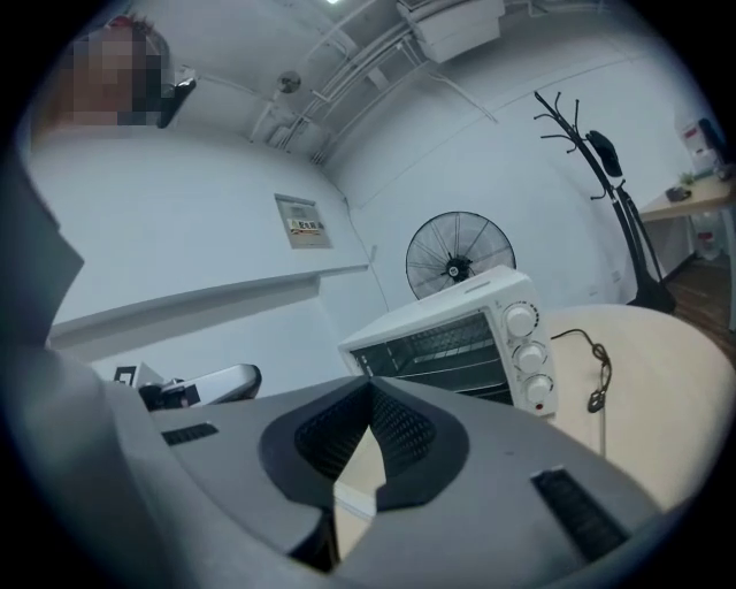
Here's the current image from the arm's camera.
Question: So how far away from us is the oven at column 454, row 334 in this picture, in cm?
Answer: 49.4 centimetres

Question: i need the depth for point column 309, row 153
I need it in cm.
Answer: 179.9 centimetres

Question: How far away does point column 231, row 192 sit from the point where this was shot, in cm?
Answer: 94.9 centimetres

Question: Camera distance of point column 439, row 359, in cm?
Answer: 51.4 centimetres

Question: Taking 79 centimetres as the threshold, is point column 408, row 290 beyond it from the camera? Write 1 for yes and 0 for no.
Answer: 1

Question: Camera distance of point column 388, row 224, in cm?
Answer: 174.2 centimetres

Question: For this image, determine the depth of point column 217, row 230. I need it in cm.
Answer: 81.2 centimetres

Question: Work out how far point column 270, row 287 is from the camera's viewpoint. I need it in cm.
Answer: 113.0 centimetres

